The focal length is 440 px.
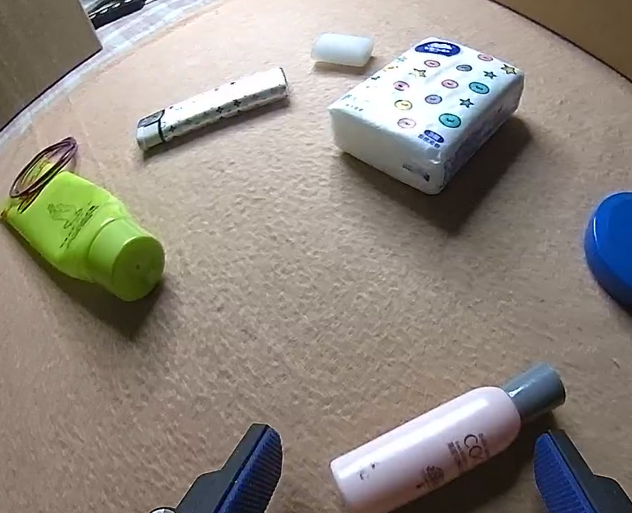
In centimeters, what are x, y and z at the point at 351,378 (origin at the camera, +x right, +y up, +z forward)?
(1.1, -3.9, 13.8)

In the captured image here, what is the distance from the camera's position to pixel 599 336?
12.7 cm

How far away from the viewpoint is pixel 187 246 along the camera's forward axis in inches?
7.01

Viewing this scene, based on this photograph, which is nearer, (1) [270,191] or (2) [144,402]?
(2) [144,402]

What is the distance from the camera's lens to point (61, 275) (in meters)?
0.187

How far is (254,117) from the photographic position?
213mm

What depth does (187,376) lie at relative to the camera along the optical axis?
0.488ft

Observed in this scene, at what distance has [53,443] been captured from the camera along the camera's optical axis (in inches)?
5.71

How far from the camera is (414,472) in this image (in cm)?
10.2

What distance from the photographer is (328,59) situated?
0.729ft

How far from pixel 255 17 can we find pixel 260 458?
284mm

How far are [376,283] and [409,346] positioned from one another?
0.085 feet

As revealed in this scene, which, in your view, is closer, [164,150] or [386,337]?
[386,337]

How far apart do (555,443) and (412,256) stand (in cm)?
8.5

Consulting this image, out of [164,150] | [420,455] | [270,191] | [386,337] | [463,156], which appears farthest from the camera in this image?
[164,150]

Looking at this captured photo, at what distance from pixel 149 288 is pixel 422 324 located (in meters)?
0.107

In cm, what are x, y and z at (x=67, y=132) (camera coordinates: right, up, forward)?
(-16.9, 8.6, 25.1)

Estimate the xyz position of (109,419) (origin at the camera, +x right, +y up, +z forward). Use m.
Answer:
(-0.082, -0.057, 0.146)

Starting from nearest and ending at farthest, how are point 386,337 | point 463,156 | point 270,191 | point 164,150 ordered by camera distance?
point 386,337 < point 463,156 < point 270,191 < point 164,150

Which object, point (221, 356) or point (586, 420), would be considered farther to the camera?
point (221, 356)

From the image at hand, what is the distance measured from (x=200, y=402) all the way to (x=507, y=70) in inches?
7.12

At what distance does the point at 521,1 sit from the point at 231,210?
22.7cm

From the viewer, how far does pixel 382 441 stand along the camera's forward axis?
0.362 feet
